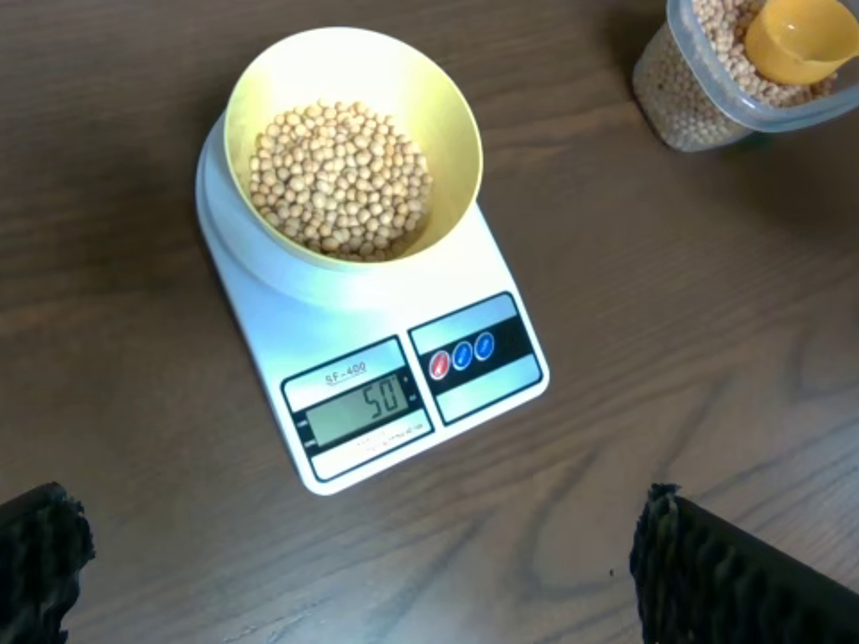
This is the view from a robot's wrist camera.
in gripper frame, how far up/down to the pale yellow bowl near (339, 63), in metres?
In the tool frame, the vertical correction needed to align with the pale yellow bowl near (339, 63) is 0.061 metres up.
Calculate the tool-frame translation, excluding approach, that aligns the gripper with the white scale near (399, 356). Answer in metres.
The alignment correction needed for the white scale near (399, 356) in the gripper's own frame is 0.018 metres to the right and 0.079 metres down.
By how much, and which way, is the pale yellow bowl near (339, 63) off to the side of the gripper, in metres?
Seen from the wrist camera, the pale yellow bowl is offset from the fingertips by 0.013 metres to the left.
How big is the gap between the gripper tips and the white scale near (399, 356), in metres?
Measured from the fingertips, the white scale is 0.214 metres away.
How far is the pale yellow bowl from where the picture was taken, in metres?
The pale yellow bowl lies at roughly 0.287 metres from the camera.
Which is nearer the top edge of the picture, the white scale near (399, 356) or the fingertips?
The white scale near (399, 356) is closer to the top edge than the fingertips.
